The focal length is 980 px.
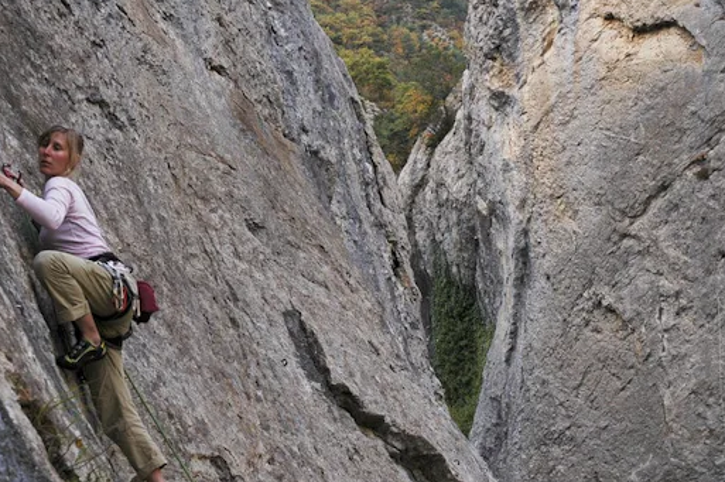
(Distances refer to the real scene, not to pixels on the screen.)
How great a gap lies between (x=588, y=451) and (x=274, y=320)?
11603 millimetres

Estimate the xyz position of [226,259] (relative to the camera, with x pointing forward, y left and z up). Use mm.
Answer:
(7326, 1015, -137)

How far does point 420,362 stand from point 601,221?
24.8 ft

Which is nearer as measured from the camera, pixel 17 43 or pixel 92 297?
pixel 92 297

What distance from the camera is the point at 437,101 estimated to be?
3356 cm

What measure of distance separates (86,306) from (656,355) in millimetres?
13793

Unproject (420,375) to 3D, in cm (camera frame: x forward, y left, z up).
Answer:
(1149, -68, -157)

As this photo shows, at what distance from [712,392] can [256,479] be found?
11.7 metres

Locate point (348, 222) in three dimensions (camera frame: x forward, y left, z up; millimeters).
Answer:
(10726, 155, 202)

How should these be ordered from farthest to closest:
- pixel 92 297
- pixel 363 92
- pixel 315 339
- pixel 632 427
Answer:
pixel 363 92 → pixel 632 427 → pixel 315 339 → pixel 92 297

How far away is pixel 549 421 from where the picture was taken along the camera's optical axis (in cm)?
1855

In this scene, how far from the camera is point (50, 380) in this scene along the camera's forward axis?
4183 mm

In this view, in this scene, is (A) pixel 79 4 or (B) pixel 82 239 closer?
(B) pixel 82 239

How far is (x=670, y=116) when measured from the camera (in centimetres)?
1718

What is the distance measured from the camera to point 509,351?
20.5 metres

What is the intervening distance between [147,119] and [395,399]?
10.9ft

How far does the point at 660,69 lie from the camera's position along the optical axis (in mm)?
17510

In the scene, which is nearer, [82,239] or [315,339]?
[82,239]

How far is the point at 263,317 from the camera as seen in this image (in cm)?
740

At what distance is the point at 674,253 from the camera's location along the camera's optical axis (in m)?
16.8

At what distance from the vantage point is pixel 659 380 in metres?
16.7

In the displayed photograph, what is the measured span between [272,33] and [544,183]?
10207mm

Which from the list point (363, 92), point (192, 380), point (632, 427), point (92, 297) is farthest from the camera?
point (363, 92)
